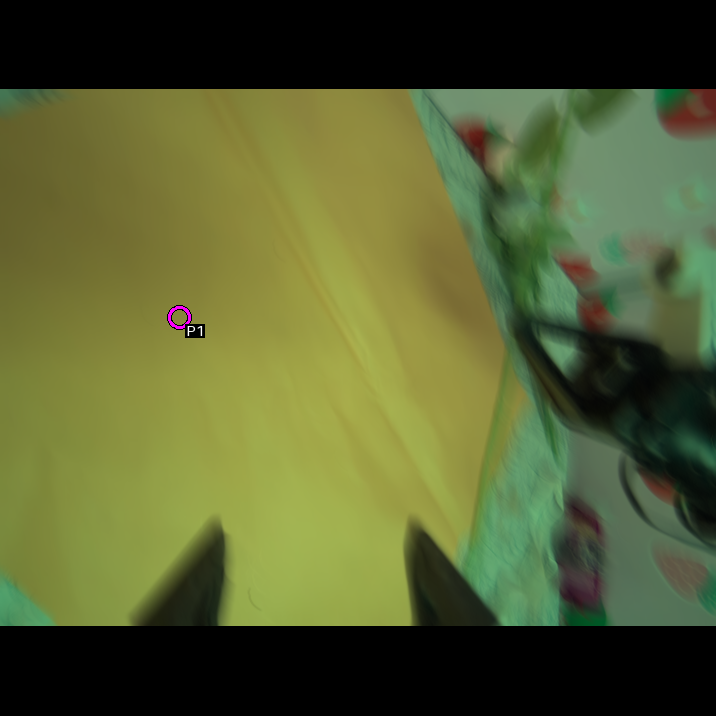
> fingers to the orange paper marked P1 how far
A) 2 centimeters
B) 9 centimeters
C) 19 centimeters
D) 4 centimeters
C) 19 centimeters
